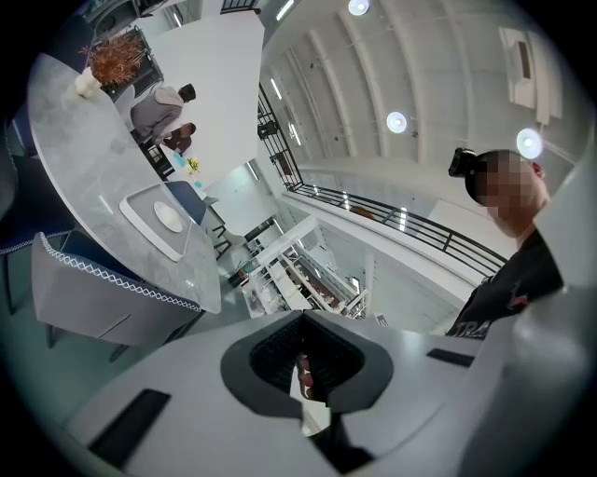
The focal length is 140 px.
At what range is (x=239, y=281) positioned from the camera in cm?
254.2

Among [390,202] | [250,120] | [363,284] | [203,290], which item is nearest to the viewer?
[203,290]

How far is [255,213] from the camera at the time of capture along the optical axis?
5359 mm

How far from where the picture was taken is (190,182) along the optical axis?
4.459ft

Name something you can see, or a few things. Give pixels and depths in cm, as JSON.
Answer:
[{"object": "plate", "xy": [169, 217], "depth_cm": 45.8}]

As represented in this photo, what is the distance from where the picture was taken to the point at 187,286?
36.6cm

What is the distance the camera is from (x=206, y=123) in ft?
6.49

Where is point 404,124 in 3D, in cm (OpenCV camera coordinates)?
(239.4, -267.6, 224.6)

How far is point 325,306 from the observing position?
206.4cm

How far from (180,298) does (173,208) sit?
1.889 ft

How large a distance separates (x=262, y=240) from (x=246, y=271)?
260.6cm

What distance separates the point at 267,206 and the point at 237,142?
3.03 meters

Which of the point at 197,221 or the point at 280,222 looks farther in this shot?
the point at 280,222

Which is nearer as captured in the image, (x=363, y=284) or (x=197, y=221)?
(x=197, y=221)

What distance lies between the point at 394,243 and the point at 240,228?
5054mm

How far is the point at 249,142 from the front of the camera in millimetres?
2727

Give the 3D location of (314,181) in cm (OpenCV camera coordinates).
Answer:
(72.9, -295.9, 671.2)

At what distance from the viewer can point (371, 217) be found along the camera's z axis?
2.98 meters
